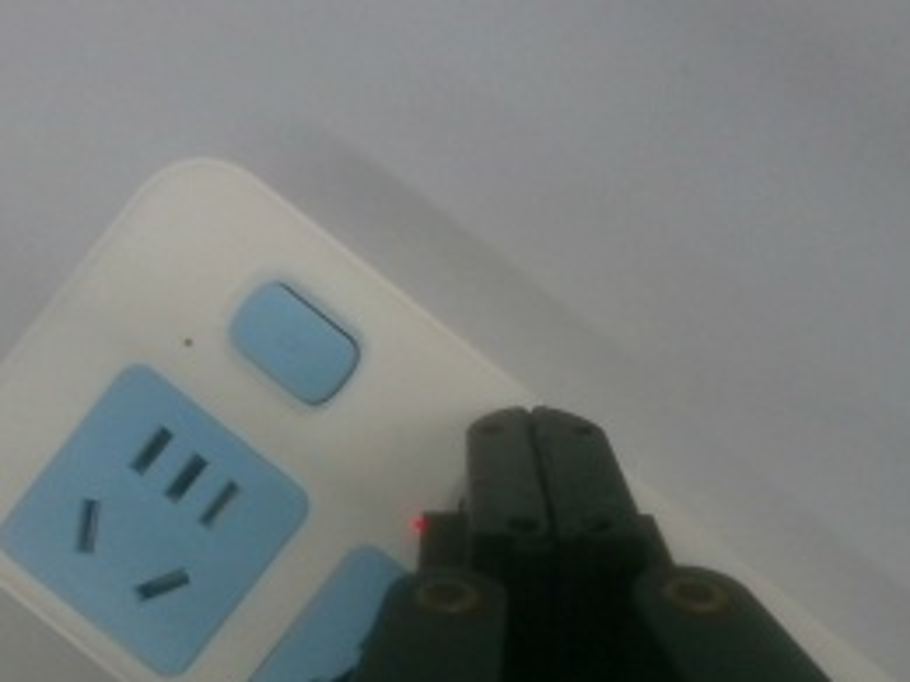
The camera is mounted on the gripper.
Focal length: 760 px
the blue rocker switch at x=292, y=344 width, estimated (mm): 11
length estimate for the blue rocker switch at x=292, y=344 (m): 0.02
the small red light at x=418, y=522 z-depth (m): 0.11
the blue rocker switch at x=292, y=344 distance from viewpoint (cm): 11
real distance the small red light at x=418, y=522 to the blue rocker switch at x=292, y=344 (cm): 3
